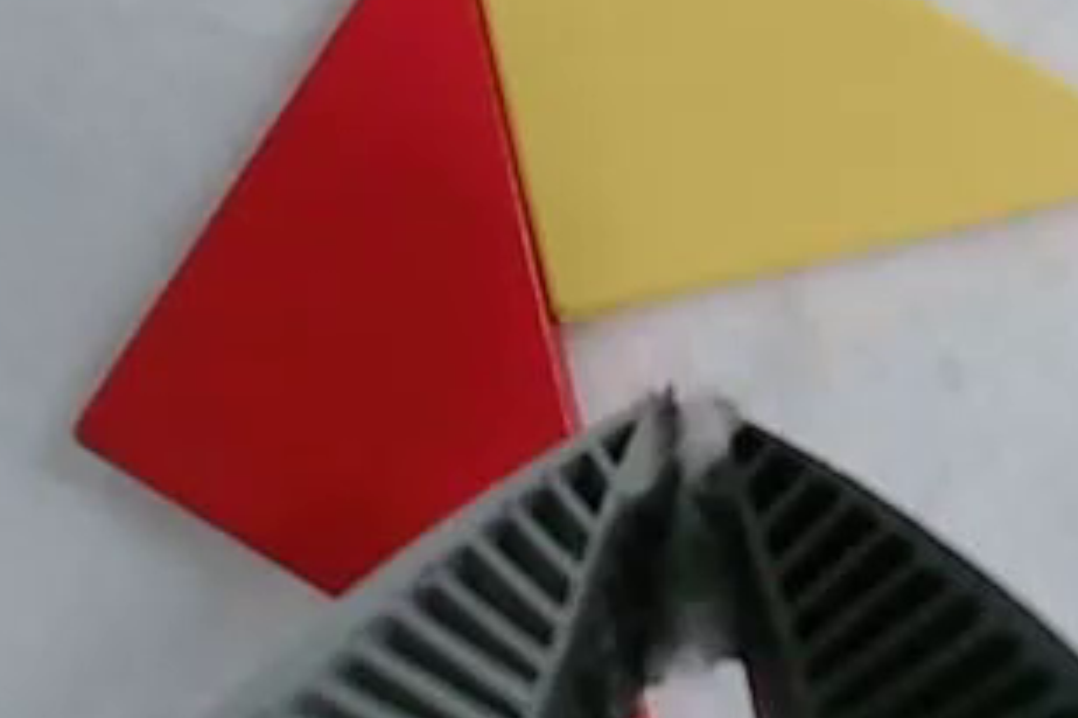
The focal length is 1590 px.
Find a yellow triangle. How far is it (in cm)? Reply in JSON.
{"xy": [712, 50], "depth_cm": 15.6}
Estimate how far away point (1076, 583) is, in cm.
15.8
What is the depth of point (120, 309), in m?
0.160
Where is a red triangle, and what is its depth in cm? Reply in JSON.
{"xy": [351, 327], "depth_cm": 15.9}
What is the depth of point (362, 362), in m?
0.159
